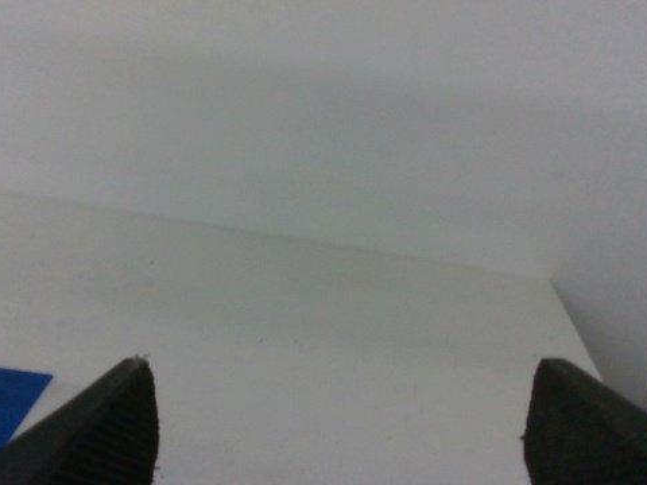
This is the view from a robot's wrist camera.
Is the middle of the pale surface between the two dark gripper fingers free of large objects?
Yes, it's clear.
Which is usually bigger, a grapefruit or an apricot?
A grapefruit is usually bigger than an apricot.
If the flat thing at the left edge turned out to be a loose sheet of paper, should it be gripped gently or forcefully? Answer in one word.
Gently
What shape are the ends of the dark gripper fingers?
The ends of the fingers are rounded.
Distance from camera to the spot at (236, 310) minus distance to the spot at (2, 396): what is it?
13.6 centimetres
